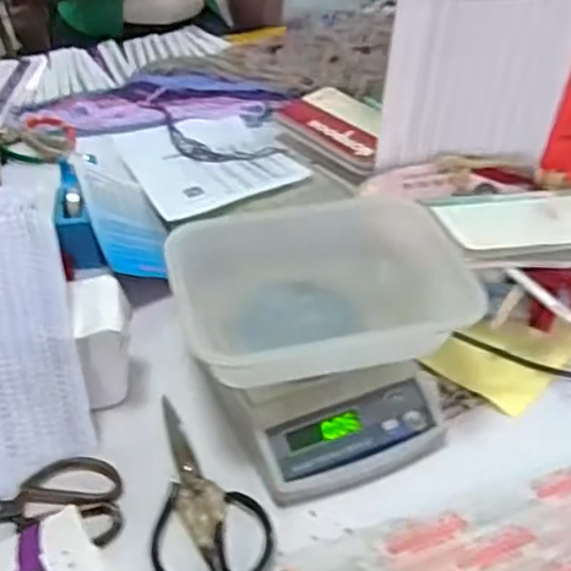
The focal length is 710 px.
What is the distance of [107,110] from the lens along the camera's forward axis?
118.1 cm

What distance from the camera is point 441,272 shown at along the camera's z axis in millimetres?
753

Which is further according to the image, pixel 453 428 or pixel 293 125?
pixel 293 125

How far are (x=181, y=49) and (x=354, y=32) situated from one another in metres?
0.331

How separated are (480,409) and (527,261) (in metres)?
0.174

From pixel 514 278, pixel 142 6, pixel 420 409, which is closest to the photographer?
pixel 420 409

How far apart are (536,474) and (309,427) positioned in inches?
8.95

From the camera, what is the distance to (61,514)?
24.83 inches

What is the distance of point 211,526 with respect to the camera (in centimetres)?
63.9

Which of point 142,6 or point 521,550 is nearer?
point 521,550

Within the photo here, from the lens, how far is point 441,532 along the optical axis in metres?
0.660

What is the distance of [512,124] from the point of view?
968 millimetres

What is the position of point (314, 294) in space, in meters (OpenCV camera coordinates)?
(0.029, 0.011, 0.777)

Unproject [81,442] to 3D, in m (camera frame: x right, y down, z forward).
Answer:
(-0.207, 0.160, 0.693)

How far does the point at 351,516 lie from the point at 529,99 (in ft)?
1.917

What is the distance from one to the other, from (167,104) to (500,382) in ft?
2.353

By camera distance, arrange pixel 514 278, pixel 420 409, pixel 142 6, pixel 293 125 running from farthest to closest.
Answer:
pixel 142 6 → pixel 293 125 → pixel 514 278 → pixel 420 409

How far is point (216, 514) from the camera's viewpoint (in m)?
0.647

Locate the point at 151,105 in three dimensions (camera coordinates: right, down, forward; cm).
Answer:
(-22.8, -30.0, 119.9)

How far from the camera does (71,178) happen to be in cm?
93.1

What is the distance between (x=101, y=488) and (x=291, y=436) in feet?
0.630

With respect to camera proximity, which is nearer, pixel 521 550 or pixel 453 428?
pixel 521 550

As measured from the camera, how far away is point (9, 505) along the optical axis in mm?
648
